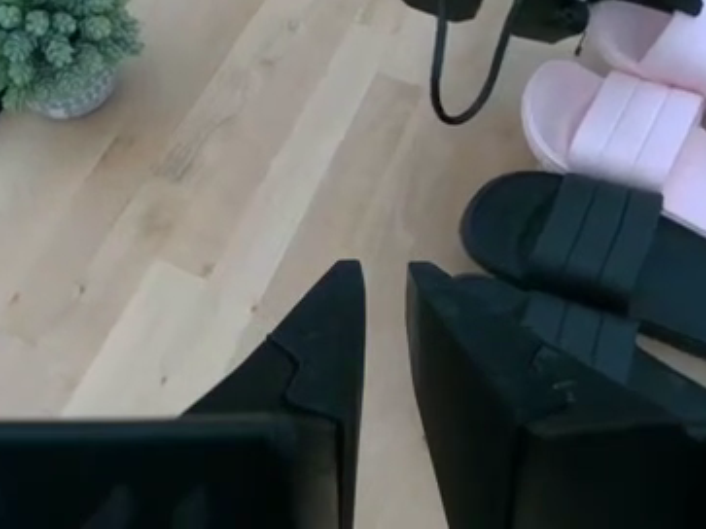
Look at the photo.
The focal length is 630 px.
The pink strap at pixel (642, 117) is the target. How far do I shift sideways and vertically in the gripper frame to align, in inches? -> You'd move 8.7in to the right and 2.3in down.
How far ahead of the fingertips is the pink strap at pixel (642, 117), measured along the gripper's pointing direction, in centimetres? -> About 36.6cm.
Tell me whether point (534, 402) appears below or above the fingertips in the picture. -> Point (534, 402) appears below the fingertips in the picture.
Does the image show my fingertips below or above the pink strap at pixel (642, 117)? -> In the image, the fingertips are below the pink strap at pixel (642, 117).
